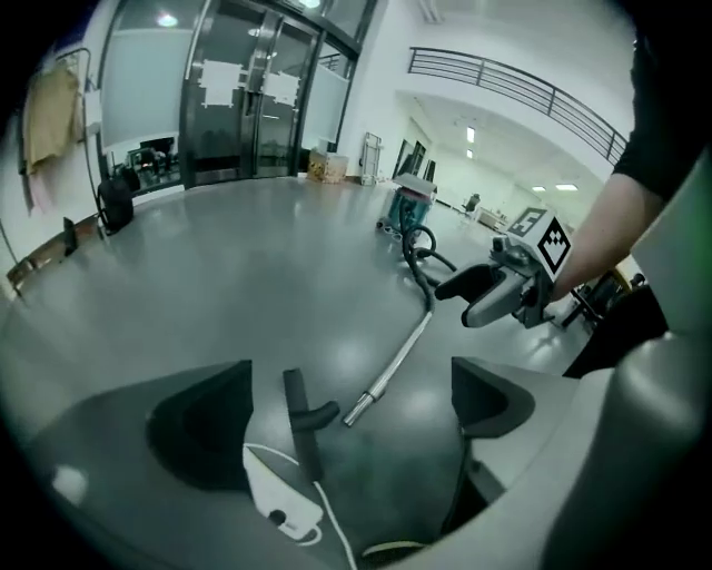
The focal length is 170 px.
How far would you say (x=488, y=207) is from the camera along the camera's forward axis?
6121 mm

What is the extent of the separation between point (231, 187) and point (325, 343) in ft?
6.922

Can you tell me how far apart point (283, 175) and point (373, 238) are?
7.290 ft

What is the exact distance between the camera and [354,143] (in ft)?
8.979

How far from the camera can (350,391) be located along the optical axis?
402 mm

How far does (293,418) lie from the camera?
285 millimetres

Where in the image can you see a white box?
(278, 494)

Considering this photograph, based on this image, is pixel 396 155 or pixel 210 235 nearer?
pixel 210 235

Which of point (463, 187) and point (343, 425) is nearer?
point (343, 425)

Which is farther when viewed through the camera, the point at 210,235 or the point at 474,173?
the point at 474,173

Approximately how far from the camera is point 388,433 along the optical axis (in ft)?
1.102

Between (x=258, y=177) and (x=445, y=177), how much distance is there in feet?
26.114

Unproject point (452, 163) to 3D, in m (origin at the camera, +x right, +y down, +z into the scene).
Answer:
(4.403, -5.393, 6.089)

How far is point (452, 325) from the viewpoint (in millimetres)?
708

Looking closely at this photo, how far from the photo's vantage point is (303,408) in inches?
12.55

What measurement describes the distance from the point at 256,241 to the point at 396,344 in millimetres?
848

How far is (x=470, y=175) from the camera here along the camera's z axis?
5942 mm

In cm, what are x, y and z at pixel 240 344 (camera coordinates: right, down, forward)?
(-33.1, 18.4, 41.1)
